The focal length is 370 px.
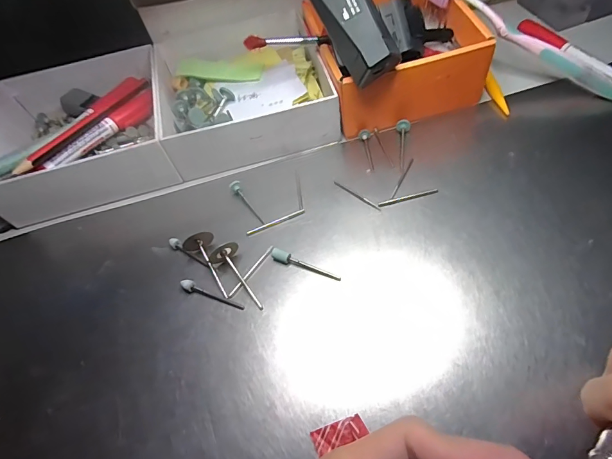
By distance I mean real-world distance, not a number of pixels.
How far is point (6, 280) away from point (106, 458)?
160 millimetres

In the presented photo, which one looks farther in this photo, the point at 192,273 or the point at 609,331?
the point at 192,273

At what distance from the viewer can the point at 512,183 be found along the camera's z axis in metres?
0.258

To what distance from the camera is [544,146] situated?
0.895 feet

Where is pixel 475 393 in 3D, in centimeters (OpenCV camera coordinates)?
(9.0, 8.7, 18.2)

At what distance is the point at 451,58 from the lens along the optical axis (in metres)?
0.274

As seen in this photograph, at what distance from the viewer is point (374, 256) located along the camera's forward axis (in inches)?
9.38

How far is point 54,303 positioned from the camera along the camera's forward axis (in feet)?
0.855

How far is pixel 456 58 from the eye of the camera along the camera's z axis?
0.903 feet

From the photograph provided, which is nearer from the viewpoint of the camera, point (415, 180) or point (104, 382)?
point (104, 382)

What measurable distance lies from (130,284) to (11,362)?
8.0cm

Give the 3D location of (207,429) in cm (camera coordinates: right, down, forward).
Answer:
(-5.2, 10.8, 19.5)

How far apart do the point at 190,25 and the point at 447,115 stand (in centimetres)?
23.8

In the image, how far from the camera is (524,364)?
0.186 meters

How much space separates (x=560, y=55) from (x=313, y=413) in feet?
1.039

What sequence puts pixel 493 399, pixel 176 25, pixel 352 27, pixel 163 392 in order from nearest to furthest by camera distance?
pixel 493 399
pixel 163 392
pixel 352 27
pixel 176 25

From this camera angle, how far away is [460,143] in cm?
28.7

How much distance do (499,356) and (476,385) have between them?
21mm

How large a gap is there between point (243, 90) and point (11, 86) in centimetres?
19.7

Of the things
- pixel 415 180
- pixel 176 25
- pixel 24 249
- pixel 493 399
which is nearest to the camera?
pixel 493 399

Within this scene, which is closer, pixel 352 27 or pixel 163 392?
pixel 163 392

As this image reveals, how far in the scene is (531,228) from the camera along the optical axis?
23.5 cm

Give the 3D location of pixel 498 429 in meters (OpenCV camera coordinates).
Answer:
(0.097, 0.100, 0.170)
